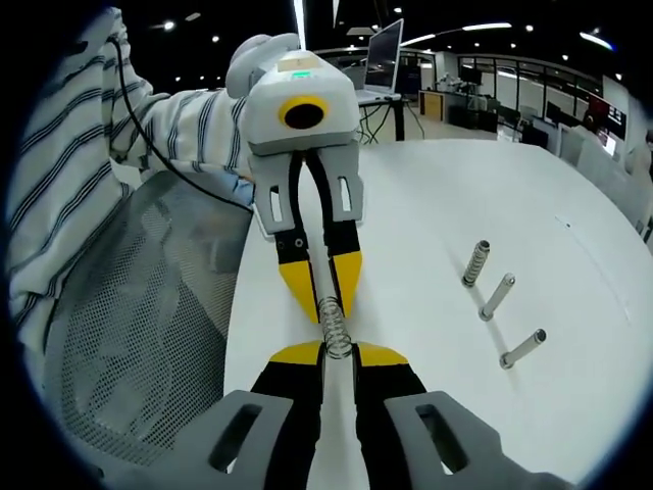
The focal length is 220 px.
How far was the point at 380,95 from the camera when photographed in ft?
1.574

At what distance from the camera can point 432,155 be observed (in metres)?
0.479

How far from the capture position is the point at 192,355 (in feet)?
0.600

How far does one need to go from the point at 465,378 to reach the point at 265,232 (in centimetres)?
20.3

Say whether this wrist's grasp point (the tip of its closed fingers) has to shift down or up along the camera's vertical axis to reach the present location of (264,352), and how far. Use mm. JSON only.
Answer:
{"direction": "down", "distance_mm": 39}

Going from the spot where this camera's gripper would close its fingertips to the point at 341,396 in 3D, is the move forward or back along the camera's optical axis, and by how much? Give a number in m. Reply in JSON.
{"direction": "forward", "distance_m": 0.023}

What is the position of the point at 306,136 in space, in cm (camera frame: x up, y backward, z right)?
(7.4, -12.8, -1.9)

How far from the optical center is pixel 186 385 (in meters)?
0.153

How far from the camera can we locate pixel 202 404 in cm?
15.4

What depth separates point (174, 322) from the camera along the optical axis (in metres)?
0.185

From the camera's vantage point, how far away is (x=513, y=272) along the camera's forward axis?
20.1 centimetres

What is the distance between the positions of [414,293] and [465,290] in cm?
5.9

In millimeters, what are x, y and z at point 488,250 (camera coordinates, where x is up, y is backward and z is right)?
(-1, -165, 142)

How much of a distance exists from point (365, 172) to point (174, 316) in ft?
1.405

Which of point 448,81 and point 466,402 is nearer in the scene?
point 466,402

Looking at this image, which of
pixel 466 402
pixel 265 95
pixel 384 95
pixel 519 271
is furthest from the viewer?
pixel 384 95

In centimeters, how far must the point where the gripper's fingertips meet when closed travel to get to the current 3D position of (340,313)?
2.7

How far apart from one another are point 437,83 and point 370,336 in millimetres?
5790

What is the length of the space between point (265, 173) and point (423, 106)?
537.4cm

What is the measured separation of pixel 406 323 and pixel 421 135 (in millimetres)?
3663

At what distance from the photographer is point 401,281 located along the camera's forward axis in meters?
0.226

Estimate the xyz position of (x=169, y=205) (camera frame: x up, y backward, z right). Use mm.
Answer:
(64, -244, -242)

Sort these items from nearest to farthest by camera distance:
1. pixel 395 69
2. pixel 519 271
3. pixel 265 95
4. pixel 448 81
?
pixel 265 95, pixel 519 271, pixel 395 69, pixel 448 81

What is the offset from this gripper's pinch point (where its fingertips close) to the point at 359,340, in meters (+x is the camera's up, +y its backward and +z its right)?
(-0.022, -0.060, 0.018)

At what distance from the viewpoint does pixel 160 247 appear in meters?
0.212

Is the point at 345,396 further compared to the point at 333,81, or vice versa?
the point at 345,396

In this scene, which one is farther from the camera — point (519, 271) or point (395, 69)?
point (395, 69)
